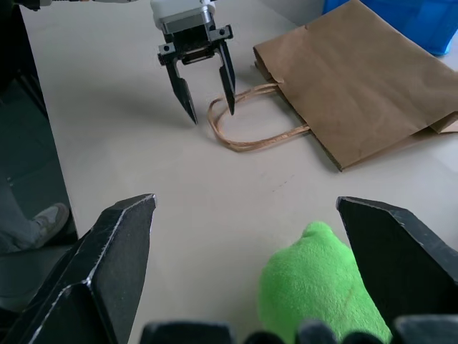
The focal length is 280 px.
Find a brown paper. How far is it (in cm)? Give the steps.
Position in the image: (366, 89)
Edges: (300, 115), (428, 54)
Size in the image = √((428 - 300)² + (115 - 54)²) = 142 px
True size ≈ 14.7 cm
Distance from the camera = focal length × true size / size in the image = 280 × 14.7 / 142 = 29.0 cm
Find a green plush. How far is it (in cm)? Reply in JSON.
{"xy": [310, 279], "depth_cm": 16.5}
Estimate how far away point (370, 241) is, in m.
0.08
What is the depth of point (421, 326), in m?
0.05
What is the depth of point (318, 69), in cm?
34.0
